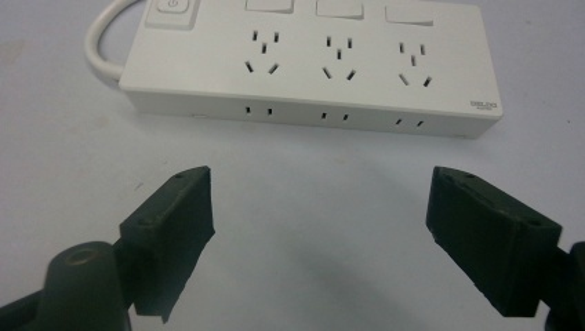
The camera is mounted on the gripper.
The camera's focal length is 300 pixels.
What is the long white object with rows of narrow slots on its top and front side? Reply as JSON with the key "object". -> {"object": "power strip"}
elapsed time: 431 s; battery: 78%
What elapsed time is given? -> 431 s
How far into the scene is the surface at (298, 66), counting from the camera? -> About 6.7 inches.
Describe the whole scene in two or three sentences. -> A white power strip with three sets of sockets lies on a plain, pale surface, with its cable curving away at the left end. Two dark gripper fingers reach in from the lower left and lower right, with an empty gap between them.
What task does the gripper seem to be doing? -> Possibly approaching a power strip
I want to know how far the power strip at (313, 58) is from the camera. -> About 6.8 inches.
